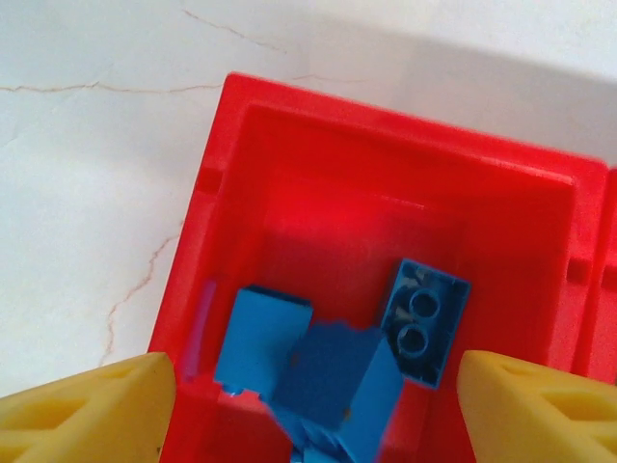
Toward the blue lego at x=420, y=313: must the red tray at x=320, y=188 shift left or right in the frame?
A: left
B: right
Answer: B: right
Depth from the camera, the blue brick at x=339, y=386 as reference: is the red tray at x=320, y=188 farther or closer?
A: farther
B: closer
Answer: A: farther
If the robot picked up the blue lego at x=420, y=313 and carried it over to the red tray at x=320, y=188, would it move up or down in the image?
A: down
B: up
Answer: B: up
With respect to the picture, does the blue brick at x=339, y=386 head down or up to reach the red tray at x=320, y=188?
A: down
B: up
Answer: B: up
Is 6 inches of forward travel too little to carry the fingertips to the point where they line up with the blue lego at x=420, y=313?
A: No
B: Yes
Answer: A: No
